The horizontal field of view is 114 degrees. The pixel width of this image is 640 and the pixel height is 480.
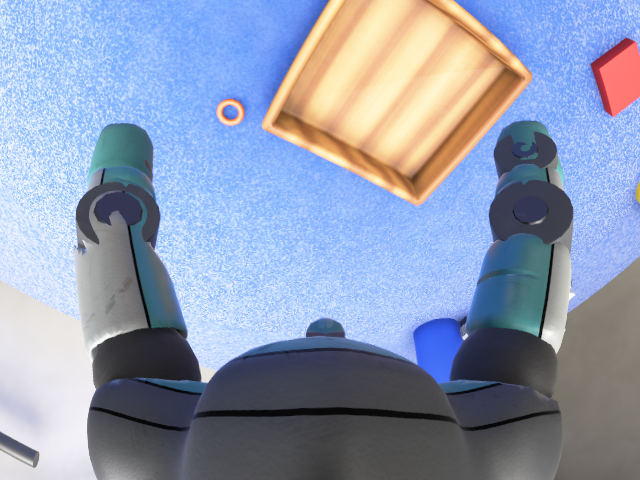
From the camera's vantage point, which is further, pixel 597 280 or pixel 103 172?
pixel 597 280

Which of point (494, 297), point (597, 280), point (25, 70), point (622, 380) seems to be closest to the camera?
point (494, 297)

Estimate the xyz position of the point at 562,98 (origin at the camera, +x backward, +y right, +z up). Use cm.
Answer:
(-31.9, 32.9, 19.2)

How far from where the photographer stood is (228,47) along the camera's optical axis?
306mm

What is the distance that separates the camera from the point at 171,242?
20.76 inches

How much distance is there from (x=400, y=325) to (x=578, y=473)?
238.0 centimetres

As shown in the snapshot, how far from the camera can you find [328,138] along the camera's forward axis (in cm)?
36.6

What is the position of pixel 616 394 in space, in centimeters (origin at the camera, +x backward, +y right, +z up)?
(-140.6, 212.7, -110.8)

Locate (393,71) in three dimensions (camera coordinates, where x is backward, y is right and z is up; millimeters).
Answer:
(-316, 81, 187)

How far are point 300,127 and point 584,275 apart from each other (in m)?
0.73

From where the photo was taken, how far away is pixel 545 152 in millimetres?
75

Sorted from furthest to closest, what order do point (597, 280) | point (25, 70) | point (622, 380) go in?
point (622, 380), point (597, 280), point (25, 70)

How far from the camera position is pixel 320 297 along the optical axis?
629 mm

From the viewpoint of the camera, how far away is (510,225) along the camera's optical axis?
0.224 feet

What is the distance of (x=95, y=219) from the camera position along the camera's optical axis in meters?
0.06

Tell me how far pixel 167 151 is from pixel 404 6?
1.147 ft

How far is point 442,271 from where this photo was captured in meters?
0.57

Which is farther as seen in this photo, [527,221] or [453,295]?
[453,295]

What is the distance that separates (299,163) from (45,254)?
0.66 m

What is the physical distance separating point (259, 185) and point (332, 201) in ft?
0.35

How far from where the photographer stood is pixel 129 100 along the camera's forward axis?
0.34 meters

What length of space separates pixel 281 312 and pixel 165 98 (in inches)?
18.87
